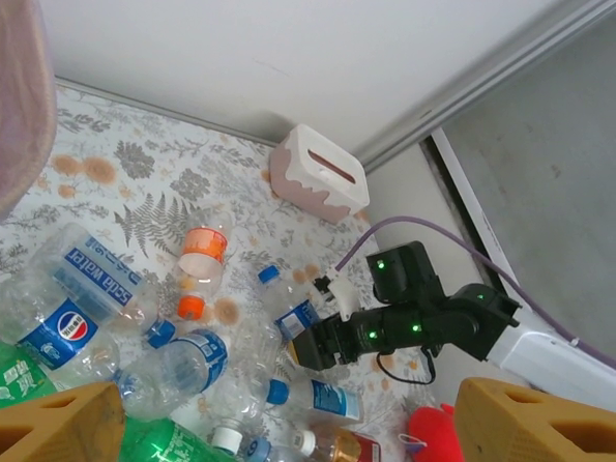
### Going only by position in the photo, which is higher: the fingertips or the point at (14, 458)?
The fingertips.

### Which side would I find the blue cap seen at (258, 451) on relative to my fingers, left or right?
Left.

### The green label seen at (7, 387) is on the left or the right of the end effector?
Left.

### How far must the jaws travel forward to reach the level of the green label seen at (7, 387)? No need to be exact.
168 millimeters.

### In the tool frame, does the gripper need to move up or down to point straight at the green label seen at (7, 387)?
Down.

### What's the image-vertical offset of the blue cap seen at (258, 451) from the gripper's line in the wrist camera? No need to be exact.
Down by 344 millimeters.

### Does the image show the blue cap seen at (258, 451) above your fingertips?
No.

